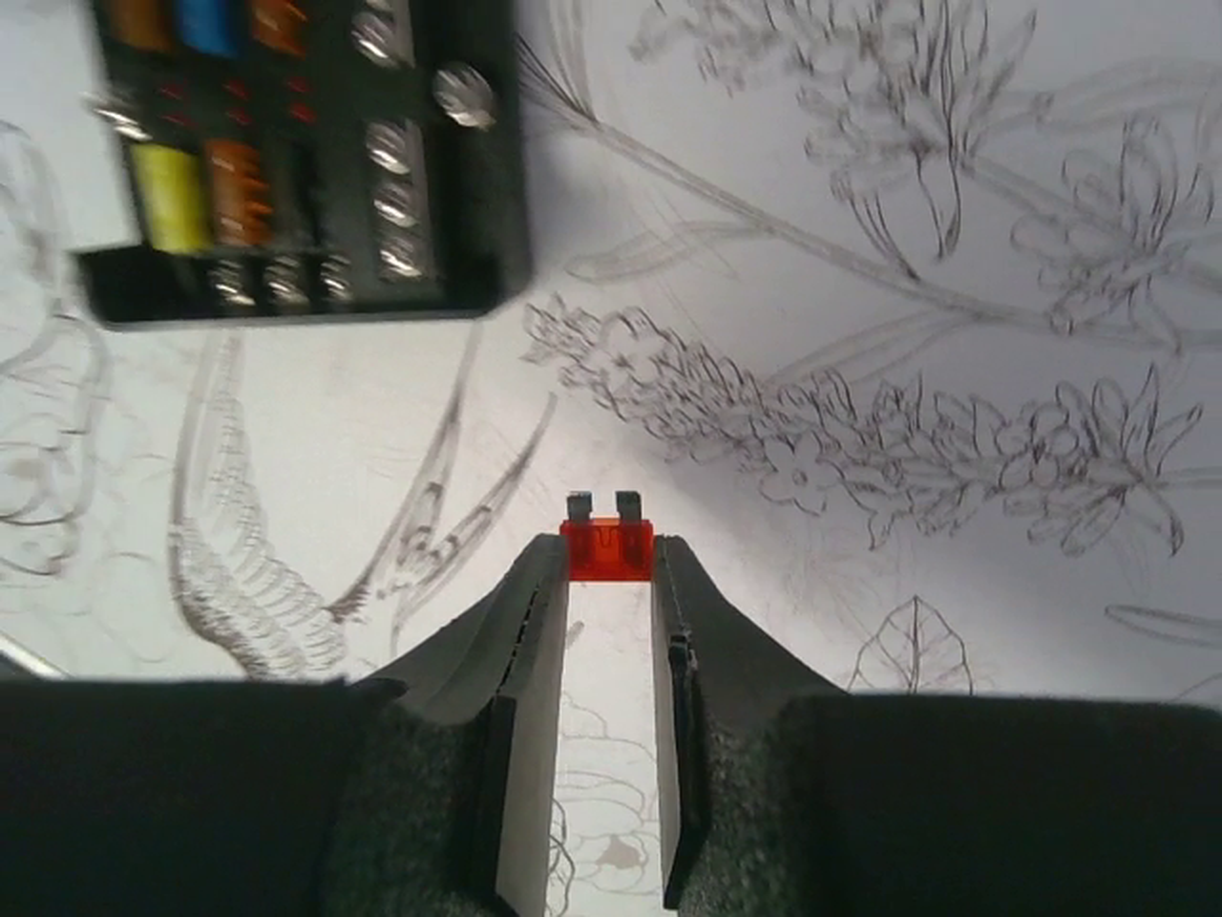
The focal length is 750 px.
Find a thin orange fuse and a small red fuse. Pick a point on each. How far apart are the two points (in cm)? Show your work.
Thin orange fuse: pixel (239, 190), depth ≈ 14.3 cm
Small red fuse: pixel (608, 549), depth ≈ 14.8 cm
Gap across the image ≈ 9.9 cm
Depth gap = 14.8 - 14.3 = 0.5 cm
Total distance = sqrt(gap across the image^2 + depth gap^2) = sqrt(9.9^2 + 0.5^2) = 9.9 cm
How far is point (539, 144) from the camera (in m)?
0.17
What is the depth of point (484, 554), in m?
0.20
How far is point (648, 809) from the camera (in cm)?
22.0
